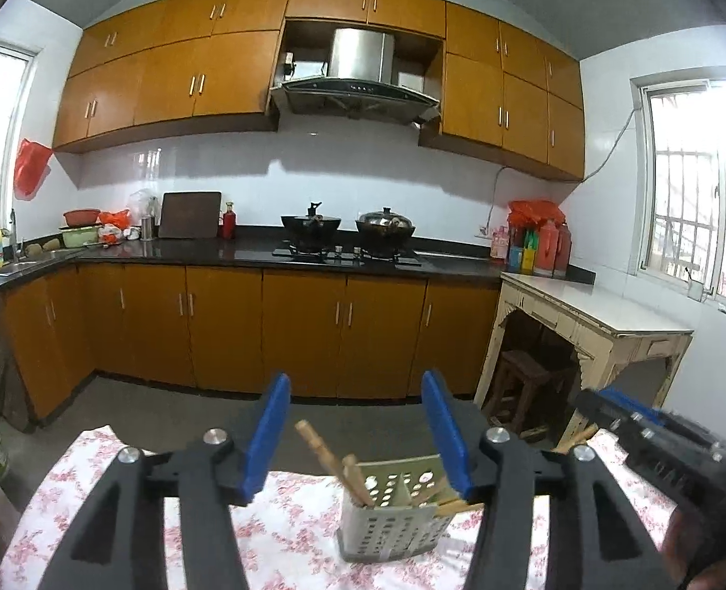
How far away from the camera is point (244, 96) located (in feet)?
4.088

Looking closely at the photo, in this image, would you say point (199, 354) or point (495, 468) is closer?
point (495, 468)

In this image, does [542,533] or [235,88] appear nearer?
[542,533]

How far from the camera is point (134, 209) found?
1565 mm

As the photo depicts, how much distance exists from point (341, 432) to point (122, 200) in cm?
207.1

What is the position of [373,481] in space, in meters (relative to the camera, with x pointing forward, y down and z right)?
(0.301, 0.209, 0.013)

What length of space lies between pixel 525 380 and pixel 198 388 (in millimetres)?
1667

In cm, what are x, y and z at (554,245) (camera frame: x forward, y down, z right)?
(167.4, -32.3, 121.8)

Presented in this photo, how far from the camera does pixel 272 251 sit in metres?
1.507

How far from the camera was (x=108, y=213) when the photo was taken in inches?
58.69

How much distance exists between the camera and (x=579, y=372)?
1.208 m

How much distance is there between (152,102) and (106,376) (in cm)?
164.6

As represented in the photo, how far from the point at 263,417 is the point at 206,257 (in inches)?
55.10

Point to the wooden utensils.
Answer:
(331, 459)

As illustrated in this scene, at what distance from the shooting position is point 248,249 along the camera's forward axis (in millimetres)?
1504

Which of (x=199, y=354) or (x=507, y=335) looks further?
(x=507, y=335)

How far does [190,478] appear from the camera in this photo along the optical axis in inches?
2.40

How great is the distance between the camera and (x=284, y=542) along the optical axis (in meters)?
0.289
